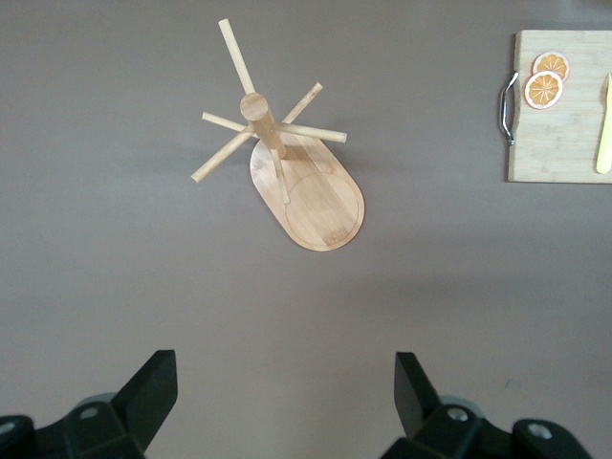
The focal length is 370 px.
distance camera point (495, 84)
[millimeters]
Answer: It's 604 mm away.
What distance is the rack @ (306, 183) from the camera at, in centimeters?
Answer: Around 60.5 cm.
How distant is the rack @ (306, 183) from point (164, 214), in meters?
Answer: About 0.242 m.
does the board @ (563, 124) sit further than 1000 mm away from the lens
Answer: No
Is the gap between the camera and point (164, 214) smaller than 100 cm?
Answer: Yes
